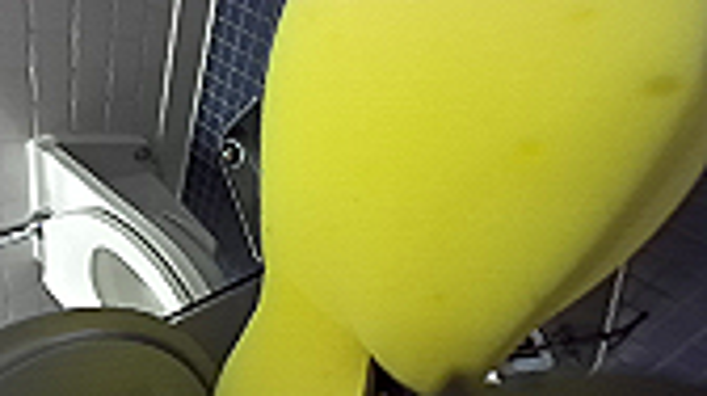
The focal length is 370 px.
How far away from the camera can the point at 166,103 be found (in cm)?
105.3

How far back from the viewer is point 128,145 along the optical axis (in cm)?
100.8

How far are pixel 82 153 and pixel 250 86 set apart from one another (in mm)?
457

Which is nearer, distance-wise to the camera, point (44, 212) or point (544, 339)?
point (544, 339)

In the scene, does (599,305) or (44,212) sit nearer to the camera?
(599,305)

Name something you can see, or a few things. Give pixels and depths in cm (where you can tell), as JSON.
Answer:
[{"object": "sponge", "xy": [473, 179]}, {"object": "blue tiled floor", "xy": [237, 73], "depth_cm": 103.2}]

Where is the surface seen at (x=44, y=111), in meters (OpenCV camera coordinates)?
(-0.681, -0.204, 0.829)

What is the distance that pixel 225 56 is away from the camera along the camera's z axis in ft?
3.413

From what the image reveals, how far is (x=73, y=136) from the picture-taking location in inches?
35.59

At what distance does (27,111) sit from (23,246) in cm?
37.9

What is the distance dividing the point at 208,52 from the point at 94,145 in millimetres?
401

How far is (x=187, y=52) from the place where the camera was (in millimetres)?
1024

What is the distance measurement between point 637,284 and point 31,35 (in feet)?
4.067

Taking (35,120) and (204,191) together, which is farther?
(204,191)

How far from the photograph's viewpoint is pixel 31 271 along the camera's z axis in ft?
3.321

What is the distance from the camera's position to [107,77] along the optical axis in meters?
0.893

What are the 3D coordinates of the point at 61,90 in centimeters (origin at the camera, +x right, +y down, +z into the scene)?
(-64.5, -25.3, 83.3)

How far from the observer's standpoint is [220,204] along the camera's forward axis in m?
1.210
